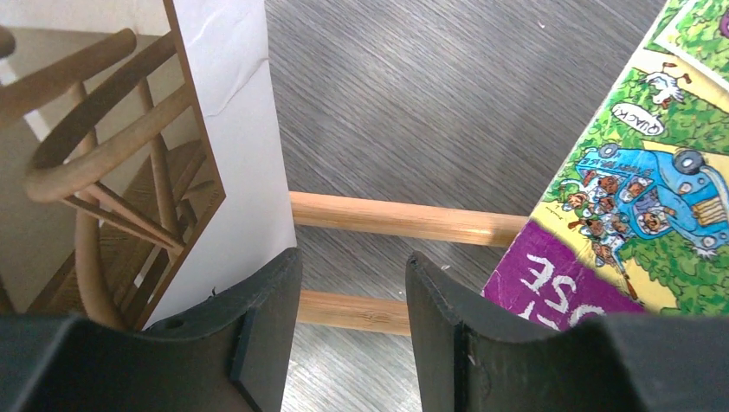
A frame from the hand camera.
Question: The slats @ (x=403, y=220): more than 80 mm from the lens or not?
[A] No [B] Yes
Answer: [B] Yes

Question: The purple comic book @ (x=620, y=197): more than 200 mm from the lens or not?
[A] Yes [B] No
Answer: [B] No

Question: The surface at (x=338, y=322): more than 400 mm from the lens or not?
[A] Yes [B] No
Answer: [B] No

